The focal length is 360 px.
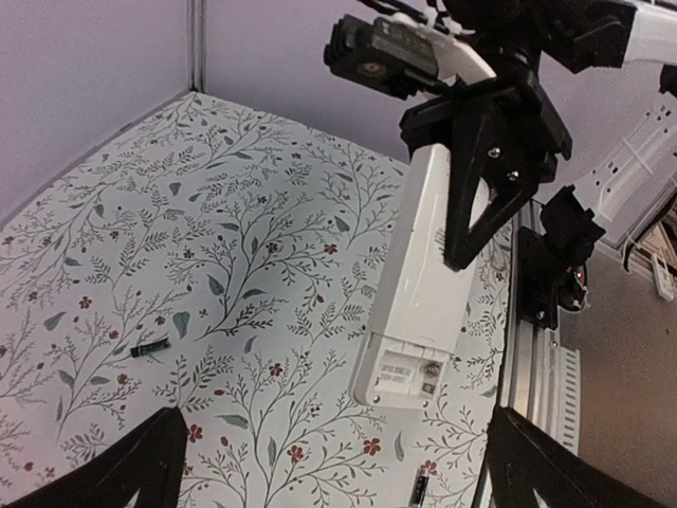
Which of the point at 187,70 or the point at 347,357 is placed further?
the point at 187,70

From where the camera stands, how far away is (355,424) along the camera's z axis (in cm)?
32.5

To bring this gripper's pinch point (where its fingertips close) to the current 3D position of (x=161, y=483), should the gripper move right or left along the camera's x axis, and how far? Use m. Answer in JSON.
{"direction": "left", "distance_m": 0.048}

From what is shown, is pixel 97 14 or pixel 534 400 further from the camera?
pixel 97 14

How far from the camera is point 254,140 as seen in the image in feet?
1.981

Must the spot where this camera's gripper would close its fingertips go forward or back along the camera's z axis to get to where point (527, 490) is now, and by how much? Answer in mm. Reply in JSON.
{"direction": "back", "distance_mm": 19}

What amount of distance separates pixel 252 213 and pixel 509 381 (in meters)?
0.399

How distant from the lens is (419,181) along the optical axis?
0.174 m

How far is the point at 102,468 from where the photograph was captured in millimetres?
57

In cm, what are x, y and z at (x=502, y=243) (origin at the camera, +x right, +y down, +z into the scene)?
(27.2, -0.8, 54.6)

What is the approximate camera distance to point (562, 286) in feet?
1.567

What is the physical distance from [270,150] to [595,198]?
499 millimetres

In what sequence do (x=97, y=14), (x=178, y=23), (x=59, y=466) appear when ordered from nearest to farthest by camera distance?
(x=59, y=466), (x=97, y=14), (x=178, y=23)

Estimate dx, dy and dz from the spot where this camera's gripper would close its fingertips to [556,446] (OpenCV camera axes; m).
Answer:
(0.053, -0.005, -0.026)

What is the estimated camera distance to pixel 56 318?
325 mm

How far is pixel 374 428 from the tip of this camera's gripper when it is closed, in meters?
0.267

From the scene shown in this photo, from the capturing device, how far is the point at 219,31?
25.52 inches

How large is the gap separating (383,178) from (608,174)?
35.5cm

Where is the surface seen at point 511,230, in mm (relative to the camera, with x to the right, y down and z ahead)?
(303, -32, 573)

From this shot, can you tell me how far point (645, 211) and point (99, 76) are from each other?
107.2 cm

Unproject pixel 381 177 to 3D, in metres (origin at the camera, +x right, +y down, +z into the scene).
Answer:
(0.077, -0.120, 0.597)

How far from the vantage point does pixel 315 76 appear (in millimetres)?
651

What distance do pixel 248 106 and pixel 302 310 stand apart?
54.6cm

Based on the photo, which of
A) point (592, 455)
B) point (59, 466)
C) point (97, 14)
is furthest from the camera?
point (97, 14)

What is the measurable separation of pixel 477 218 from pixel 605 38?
171 mm

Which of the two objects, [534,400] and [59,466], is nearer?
[59,466]

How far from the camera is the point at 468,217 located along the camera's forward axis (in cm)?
17.4
